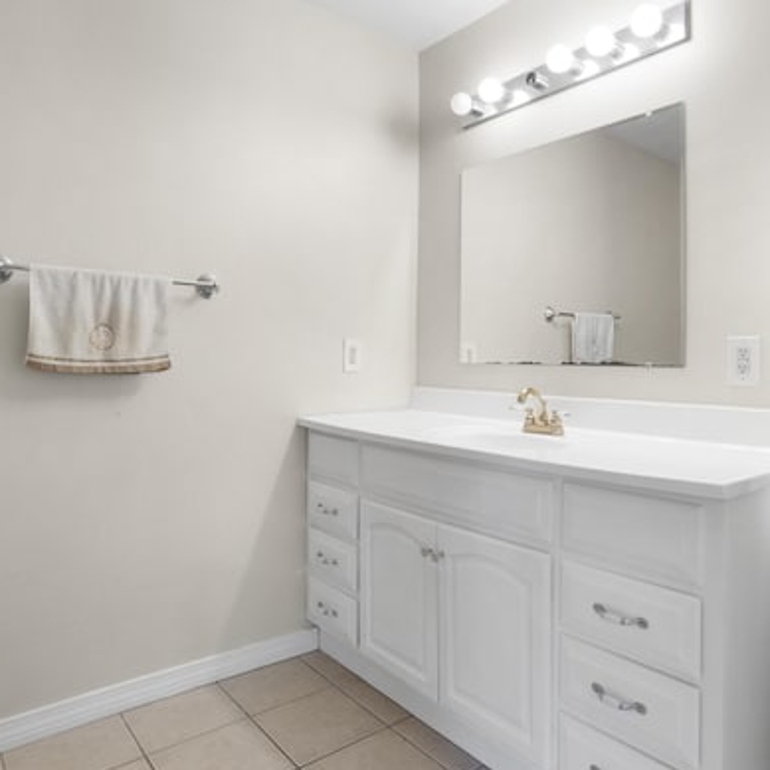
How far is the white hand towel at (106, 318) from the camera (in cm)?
175.4
